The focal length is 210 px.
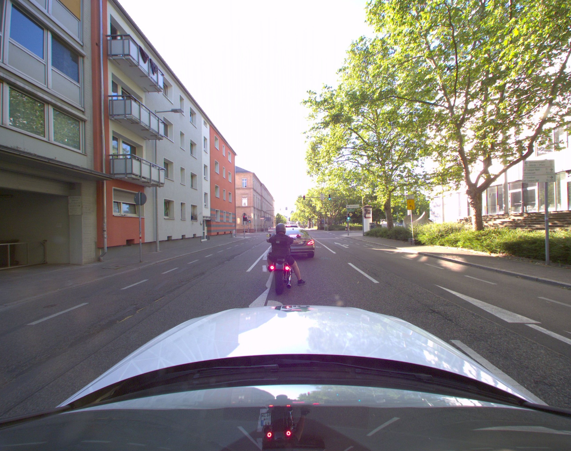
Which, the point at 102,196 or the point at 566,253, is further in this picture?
the point at 102,196

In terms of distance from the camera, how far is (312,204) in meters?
61.2

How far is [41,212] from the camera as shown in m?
9.09

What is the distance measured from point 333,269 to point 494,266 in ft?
18.3

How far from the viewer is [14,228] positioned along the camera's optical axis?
9.12 m

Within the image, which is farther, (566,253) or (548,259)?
(548,259)

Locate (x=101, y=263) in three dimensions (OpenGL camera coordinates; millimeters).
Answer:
(-8114, -1678, -9212)

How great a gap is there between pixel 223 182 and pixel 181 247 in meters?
12.7

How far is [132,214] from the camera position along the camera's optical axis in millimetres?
11879

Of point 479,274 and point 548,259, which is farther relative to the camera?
point 548,259

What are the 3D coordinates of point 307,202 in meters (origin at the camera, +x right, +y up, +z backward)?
(6.27, 7.59, -75.42)

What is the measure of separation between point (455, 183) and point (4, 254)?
2098cm

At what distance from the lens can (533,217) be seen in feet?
49.0

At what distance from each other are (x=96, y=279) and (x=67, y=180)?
4.44 meters

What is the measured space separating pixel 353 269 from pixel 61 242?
12.0m

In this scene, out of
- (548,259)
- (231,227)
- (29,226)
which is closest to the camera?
(548,259)

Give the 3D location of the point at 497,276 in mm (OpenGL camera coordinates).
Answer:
(6242, -1534, -6417)

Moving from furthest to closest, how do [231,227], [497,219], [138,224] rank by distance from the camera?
[231,227], [497,219], [138,224]

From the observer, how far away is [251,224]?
1914 inches

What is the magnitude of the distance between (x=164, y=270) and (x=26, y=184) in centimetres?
550

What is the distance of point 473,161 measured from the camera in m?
12.2

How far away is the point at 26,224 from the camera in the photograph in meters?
9.08

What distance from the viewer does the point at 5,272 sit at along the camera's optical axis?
740 cm
